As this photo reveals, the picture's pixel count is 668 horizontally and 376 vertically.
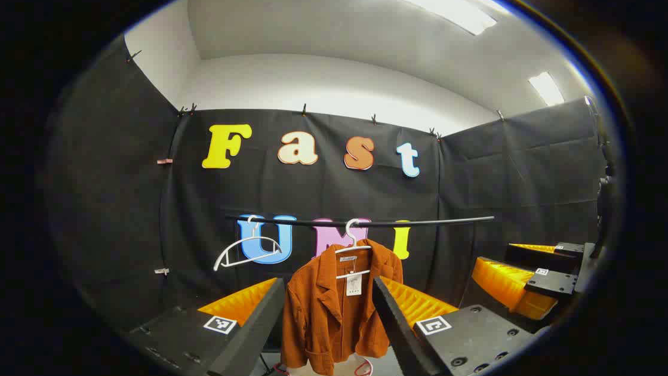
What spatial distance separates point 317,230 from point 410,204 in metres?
0.631

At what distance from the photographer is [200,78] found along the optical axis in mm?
1239

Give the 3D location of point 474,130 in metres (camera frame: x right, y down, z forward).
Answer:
(0.975, -0.457, 1.005)

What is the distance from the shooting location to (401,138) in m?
1.260

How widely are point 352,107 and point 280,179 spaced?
1.003m

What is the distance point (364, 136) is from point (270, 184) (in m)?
0.679

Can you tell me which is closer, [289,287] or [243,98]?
[289,287]

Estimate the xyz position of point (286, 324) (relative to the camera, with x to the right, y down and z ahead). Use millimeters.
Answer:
(-138, 460, 413)

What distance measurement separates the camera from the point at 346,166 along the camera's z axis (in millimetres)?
1124

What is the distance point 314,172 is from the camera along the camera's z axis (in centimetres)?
107.0

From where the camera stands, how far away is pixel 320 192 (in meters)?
1.055

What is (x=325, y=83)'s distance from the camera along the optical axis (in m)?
1.516

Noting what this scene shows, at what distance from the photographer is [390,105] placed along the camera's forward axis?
1.598m

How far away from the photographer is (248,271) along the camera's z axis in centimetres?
86.9

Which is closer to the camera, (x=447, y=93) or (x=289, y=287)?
(x=289, y=287)

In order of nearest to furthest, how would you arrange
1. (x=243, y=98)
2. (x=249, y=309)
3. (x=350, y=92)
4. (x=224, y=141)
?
(x=249, y=309)
(x=224, y=141)
(x=243, y=98)
(x=350, y=92)

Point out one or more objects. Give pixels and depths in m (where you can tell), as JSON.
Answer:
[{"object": "black rail", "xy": [382, 224], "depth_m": 0.523}, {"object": "grey floor", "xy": [387, 370]}, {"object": "empty white hanger", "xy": [247, 251]}, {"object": "rust-orange jacket", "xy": [333, 308], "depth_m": 0.439}]

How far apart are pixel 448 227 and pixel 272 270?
1208mm
